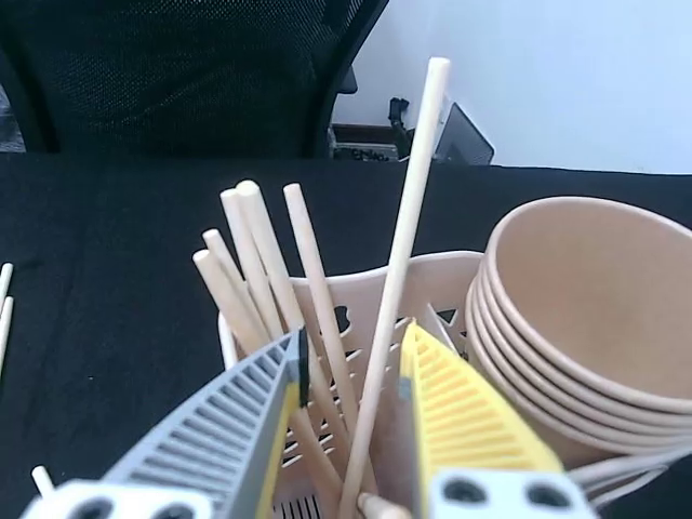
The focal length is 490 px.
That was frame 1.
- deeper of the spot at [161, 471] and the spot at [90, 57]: spot at [90, 57]
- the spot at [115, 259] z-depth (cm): 32.9
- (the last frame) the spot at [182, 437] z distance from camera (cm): 8.8
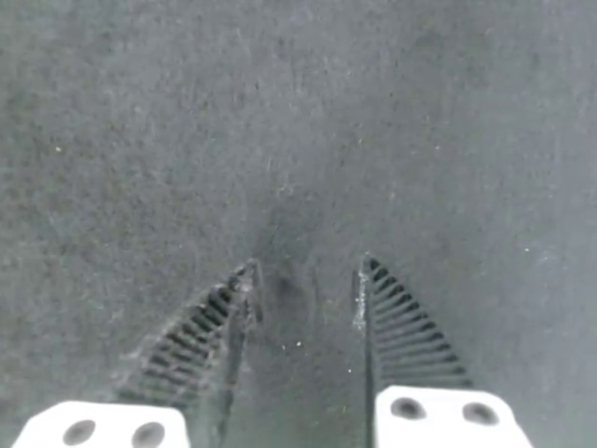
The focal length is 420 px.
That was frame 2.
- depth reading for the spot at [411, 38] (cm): 14.6
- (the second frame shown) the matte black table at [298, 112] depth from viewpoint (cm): 13.9
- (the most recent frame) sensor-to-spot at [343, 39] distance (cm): 13.9
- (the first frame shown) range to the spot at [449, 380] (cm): 10.6
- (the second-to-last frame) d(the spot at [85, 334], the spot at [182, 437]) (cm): 23.4
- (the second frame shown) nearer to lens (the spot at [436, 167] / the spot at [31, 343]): spot at [31, 343]
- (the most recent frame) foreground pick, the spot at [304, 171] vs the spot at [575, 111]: spot at [304, 171]
